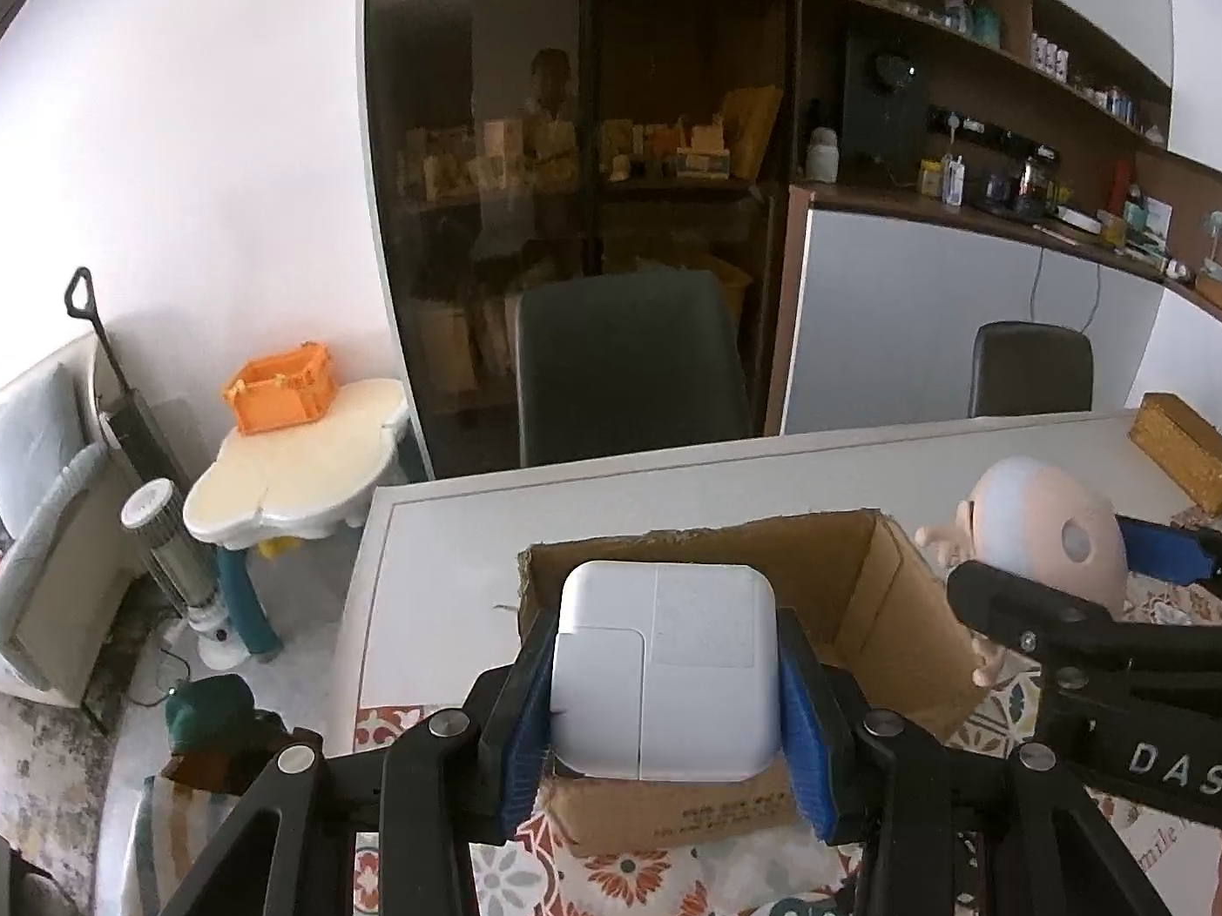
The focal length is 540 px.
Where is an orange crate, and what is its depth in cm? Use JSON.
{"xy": [290, 388], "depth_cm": 108.6}
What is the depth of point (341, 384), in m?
1.339
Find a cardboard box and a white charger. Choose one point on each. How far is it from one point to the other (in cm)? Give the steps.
Cardboard box: at (867, 596), depth ≈ 36.4 cm
White charger: at (663, 687), depth ≈ 9.4 cm
Offset in the image plane ≈ 15.3 cm
Depth offset = 36.4 − 9.4 = 27.0 cm
Distance = √(offset in the image plane² + depth offset²) = √(15.3² + 27.0²) = 31.0 cm
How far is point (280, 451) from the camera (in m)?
1.066
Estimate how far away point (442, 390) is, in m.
1.171
